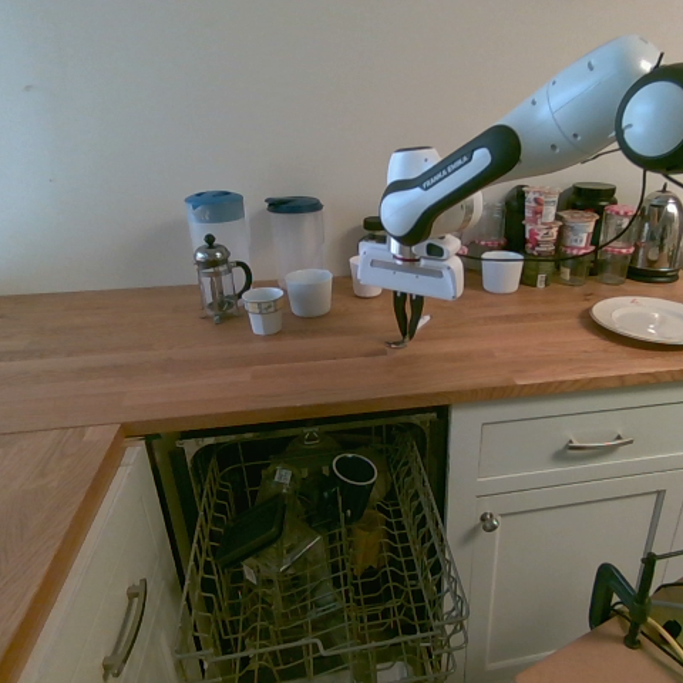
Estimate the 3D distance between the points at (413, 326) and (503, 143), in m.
0.434
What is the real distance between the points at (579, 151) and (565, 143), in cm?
2.3
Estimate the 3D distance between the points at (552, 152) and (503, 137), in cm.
6.5
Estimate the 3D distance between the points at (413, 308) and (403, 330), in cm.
5.5
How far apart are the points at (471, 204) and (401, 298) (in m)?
0.242
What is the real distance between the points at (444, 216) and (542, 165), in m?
0.172
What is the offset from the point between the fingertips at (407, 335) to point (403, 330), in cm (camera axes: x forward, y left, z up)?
-1.2, 0.8, 0.8
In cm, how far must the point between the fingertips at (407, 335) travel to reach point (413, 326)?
3.2
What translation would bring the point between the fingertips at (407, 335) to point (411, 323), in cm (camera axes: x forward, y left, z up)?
-2.7, -0.8, 2.1
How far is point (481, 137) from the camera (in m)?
0.733
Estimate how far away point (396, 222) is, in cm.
84.0
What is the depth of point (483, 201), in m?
0.906
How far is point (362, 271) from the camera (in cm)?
106.4
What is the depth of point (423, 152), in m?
0.914
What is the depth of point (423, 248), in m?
0.972
